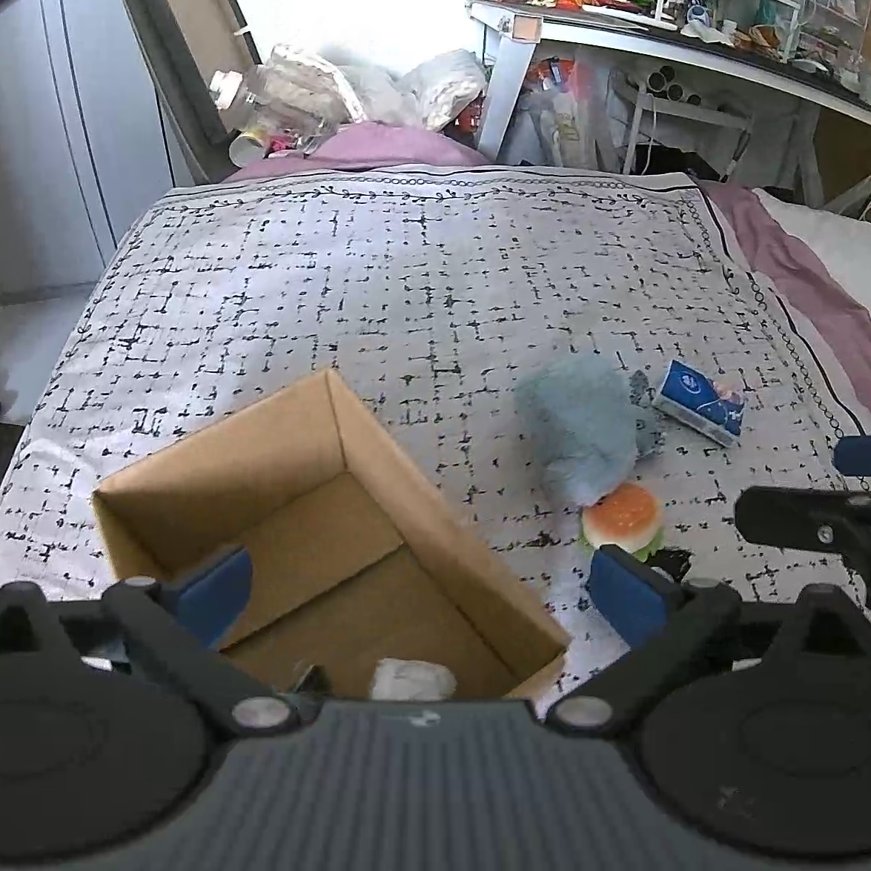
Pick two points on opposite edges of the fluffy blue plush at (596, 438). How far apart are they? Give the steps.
True size ≈ 8.5 cm
Edge pixels: (568, 356), (613, 488)
Size in the image = sqrt((613 - 568)^2 + (488 - 356)^2) = 139 px
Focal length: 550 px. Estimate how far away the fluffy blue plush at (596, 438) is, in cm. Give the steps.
Depth = focal length * true size / size in the image = 550 * 8.5 / 139 = 33.6 cm
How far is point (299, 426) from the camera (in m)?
0.313
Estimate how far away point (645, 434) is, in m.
0.368
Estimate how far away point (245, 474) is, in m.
0.311
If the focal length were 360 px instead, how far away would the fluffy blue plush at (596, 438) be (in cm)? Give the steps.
Depth = focal length * true size / size in the image = 360 * 8.5 / 139 = 22.0 cm
